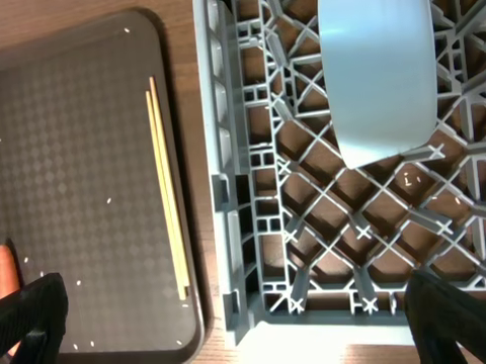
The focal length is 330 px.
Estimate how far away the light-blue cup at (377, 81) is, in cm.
15.2
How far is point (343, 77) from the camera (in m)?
0.152
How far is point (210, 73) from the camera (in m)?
0.260
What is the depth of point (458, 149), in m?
0.296
